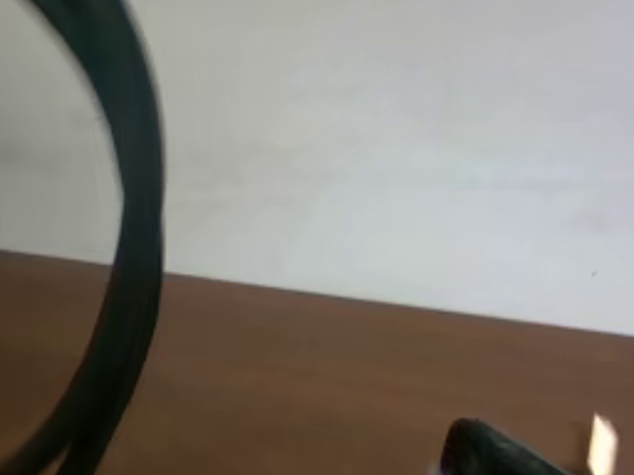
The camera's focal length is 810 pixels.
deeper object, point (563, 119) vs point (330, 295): Point (330, 295)
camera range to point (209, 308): 770 mm
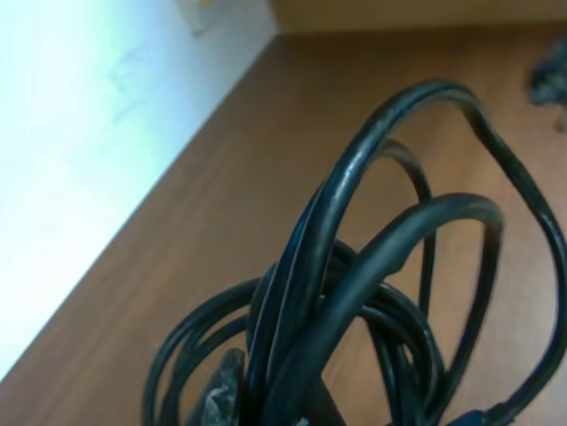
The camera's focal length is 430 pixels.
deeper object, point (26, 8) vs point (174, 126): Point (174, 126)
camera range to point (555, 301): 424 mm
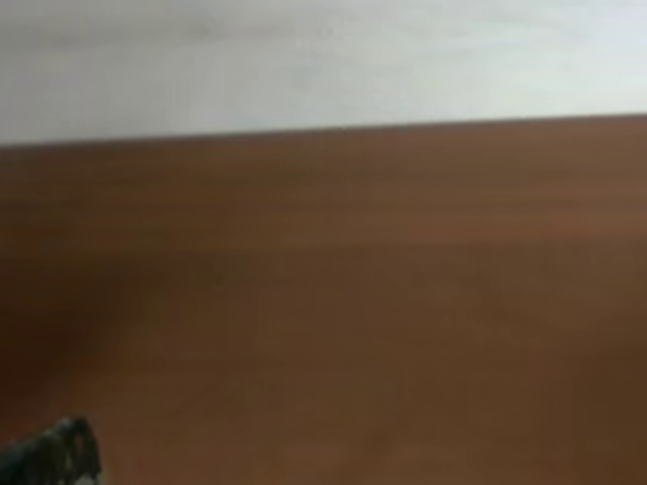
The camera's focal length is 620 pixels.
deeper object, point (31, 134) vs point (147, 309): Point (31, 134)
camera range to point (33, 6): 572 mm
